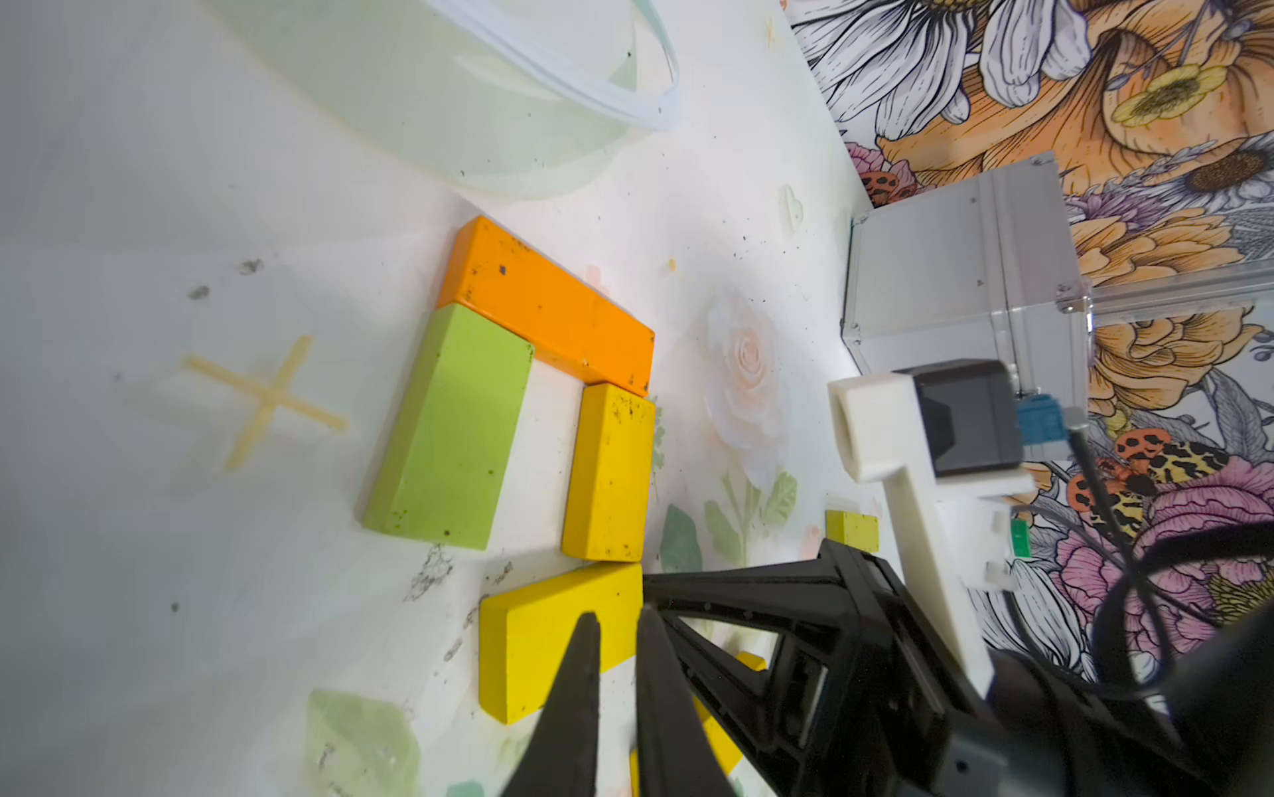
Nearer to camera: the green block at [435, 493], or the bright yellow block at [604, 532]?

Closer: the green block

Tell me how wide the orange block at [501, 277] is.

Probably around 3.0 centimetres.

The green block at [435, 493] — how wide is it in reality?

My estimate is 3.1 centimetres.

